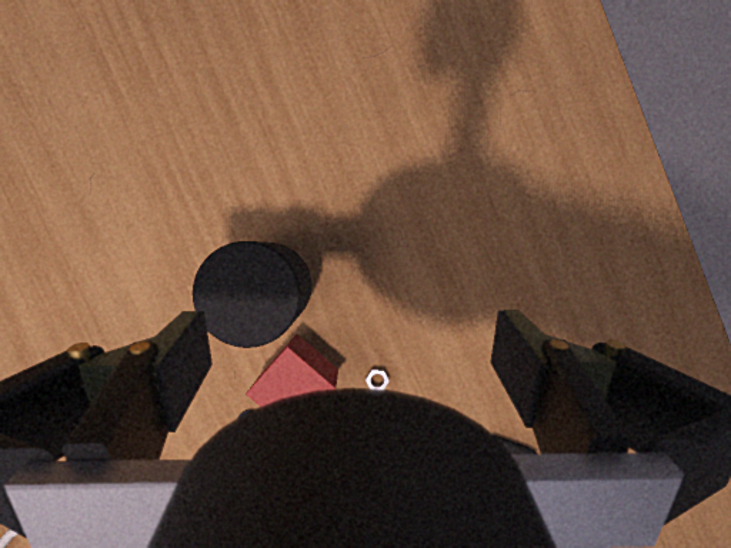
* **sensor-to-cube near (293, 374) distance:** 22.5 centimeters.
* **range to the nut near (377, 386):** 25.9 centimeters.
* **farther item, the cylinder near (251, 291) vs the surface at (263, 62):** The surface at (263, 62).
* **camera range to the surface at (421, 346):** 26.2 centimeters.
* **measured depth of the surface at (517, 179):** 25.7 centimeters.
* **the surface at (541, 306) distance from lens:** 26.2 centimeters.
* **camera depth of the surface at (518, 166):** 25.6 centimeters.
